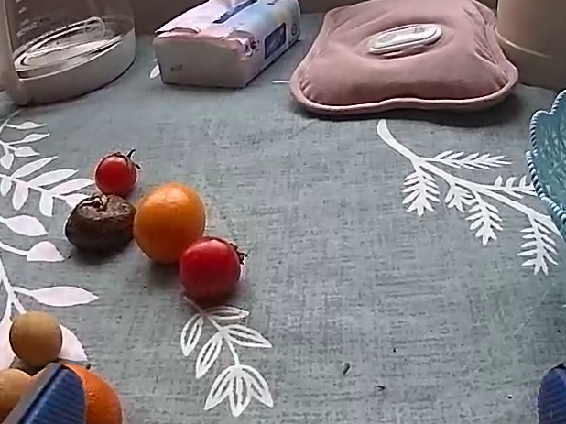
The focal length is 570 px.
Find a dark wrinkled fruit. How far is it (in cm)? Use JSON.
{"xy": [100, 225], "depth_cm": 30.0}
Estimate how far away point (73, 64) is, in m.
0.516
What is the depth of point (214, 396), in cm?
22.0
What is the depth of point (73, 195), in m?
0.360
